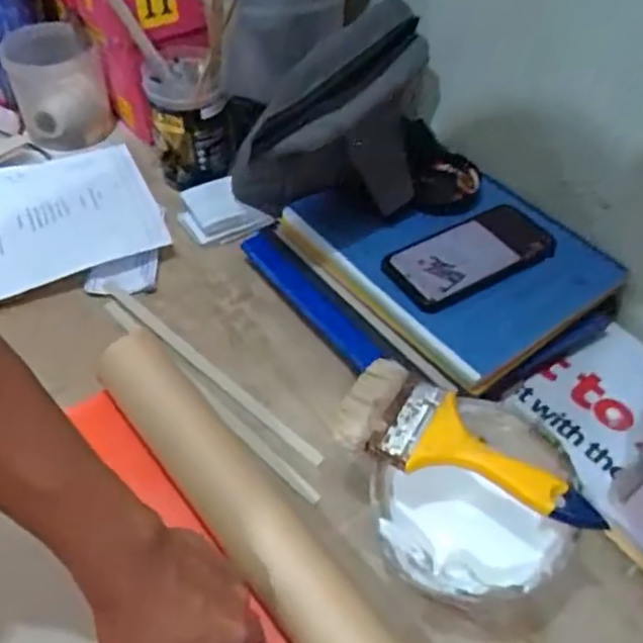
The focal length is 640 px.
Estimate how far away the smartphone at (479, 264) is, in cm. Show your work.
Edge pixels: (399, 288), (538, 225)
Actual size across the view ≈ 15.0 cm
Apparent size = √((538 - 399)² + (288 - 225)²) = 153 px
Depth = focal length × actual size / apparent size = 640 × 15.0 / 153 = 62.7 cm
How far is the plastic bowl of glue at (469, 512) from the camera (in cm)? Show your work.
Edge pixels: (371, 477), (568, 476)
Actual size across the view ≈ 14.5 cm
Apparent size = √((568 - 371)² + (477 - 476)²) = 197 px
Depth = focal length × actual size / apparent size = 640 × 14.5 / 197 = 47.1 cm
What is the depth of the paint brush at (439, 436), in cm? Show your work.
Edge pixels: (346, 395), (608, 527)
Actual size across the view ≈ 21.0 cm
Apparent size = √((608 - 346)² + (527 - 395)²) = 293 px
Depth = focal length × actual size / apparent size = 640 × 21.0 / 293 = 45.9 cm
